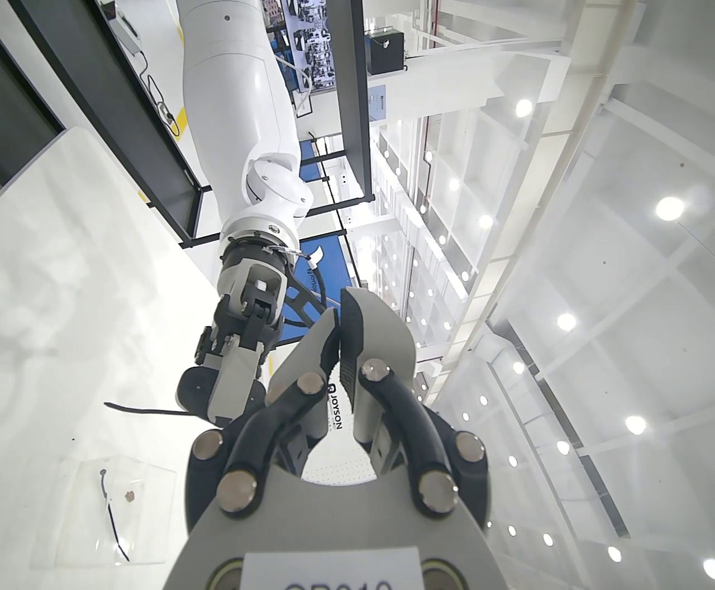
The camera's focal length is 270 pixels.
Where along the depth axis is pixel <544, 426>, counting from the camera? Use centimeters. 313.8 cm
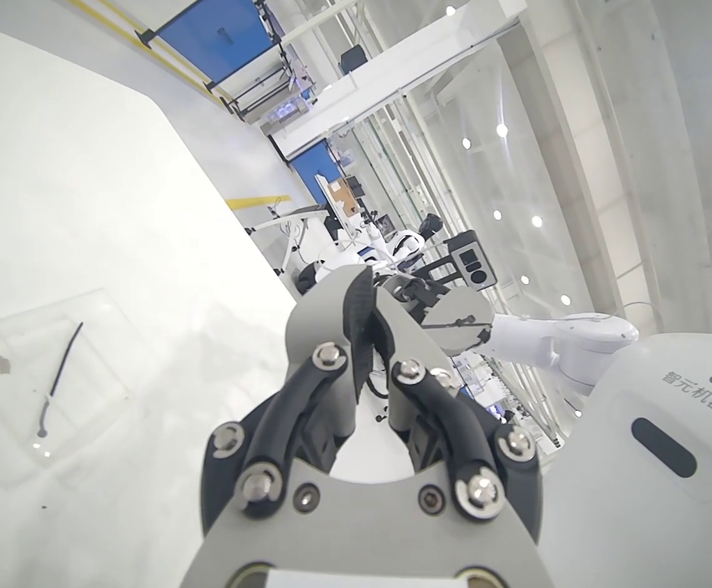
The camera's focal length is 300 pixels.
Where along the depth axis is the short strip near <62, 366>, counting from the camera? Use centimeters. 22.8 cm
